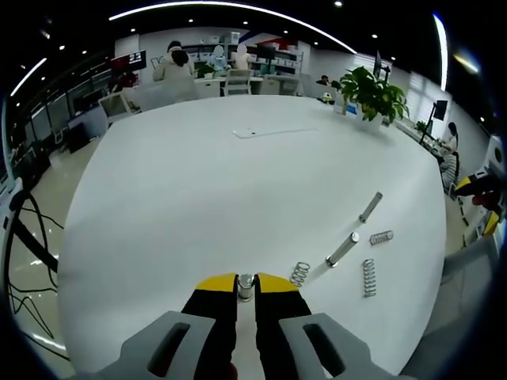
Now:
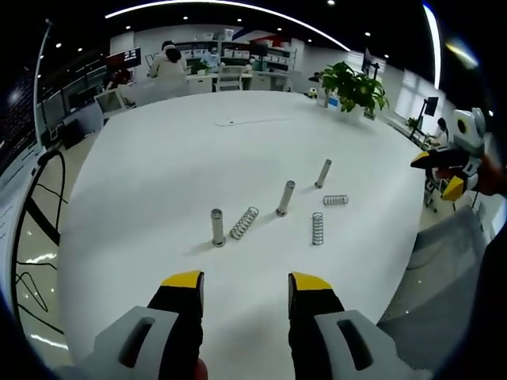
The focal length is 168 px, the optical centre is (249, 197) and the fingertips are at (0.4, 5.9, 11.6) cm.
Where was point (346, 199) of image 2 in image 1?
[390, 236]
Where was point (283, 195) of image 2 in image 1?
[343, 247]
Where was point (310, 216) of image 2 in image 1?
[361, 262]
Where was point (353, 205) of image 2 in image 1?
[396, 241]
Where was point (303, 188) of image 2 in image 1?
[347, 224]
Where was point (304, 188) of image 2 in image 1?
[349, 225]
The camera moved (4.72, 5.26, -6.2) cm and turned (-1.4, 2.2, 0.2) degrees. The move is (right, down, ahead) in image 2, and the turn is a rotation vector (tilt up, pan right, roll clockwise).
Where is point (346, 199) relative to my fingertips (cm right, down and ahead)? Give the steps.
Match in image 1: (390, 236)
Lens distortion: too large to triangulate
Depth: about 27.3 cm
Right of the camera: about 17.9 cm
Down from the camera: about 0.4 cm
Offset = (right, down, depth) - fingertips = (17.9, 0.4, 27.3) - (0.4, 5.9, 11.6) = (17.5, -5.5, 15.7) cm
Would the fingertips close on that exact spot? no
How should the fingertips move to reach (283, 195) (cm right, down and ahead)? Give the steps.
Match in image 1: (343, 247)
Lens distortion: too large to triangulate
Depth: about 22.0 cm
Right of the camera = (x - centre x) * depth / focal length = (283 - 249) * 22.0 / 168 = 4.5 cm
Down from the camera = (y - centre y) * depth / focal length = (195 - 197) * 22.0 / 168 = -0.3 cm
Offset = (right, down, depth) - fingertips = (4.5, -0.3, 22.0) - (0.4, 5.9, 11.6) = (4.1, -6.2, 10.4) cm
Would the fingertips close on that exact spot? no
